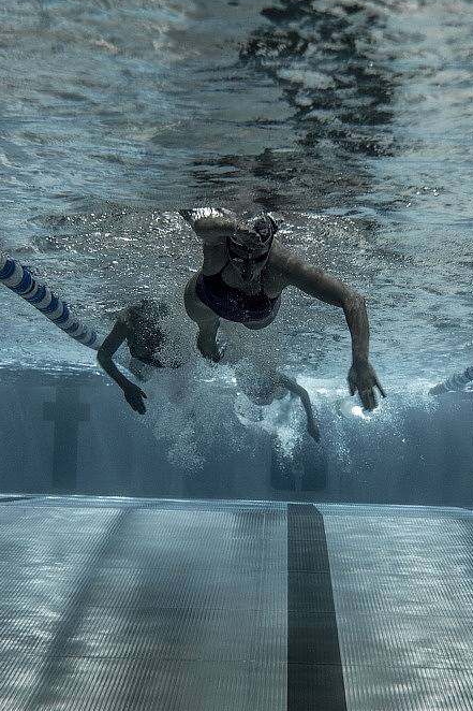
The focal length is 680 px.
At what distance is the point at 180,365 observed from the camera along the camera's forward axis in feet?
55.9

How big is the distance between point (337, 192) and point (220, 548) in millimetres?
3486

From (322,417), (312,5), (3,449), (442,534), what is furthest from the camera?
(3,449)

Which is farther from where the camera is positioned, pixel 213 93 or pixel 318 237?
pixel 318 237

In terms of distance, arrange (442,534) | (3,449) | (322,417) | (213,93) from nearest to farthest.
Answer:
1. (213,93)
2. (442,534)
3. (322,417)
4. (3,449)

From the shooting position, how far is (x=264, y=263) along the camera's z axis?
18.7 ft

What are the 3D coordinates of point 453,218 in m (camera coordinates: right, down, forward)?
(2.35, -1.49, 7.33)

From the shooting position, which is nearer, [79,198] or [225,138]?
[225,138]

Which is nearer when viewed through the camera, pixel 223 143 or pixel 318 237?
pixel 223 143

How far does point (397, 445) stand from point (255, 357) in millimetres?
48812

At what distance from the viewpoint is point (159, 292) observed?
10.7m

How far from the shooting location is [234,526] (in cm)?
639

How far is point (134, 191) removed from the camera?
668cm

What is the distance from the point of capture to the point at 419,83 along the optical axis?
450cm

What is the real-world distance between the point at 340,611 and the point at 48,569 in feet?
7.50

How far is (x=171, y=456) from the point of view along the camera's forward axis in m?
70.6

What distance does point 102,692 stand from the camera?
3.58 m

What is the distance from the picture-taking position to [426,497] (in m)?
62.4

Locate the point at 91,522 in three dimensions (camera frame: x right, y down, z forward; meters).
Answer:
(-1.41, 1.63, 6.62)

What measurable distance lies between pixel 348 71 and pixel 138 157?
2.19 metres

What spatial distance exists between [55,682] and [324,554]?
2614mm

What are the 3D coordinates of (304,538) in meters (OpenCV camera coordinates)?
(0.60, 1.61, 5.97)

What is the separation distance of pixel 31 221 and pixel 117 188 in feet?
5.43
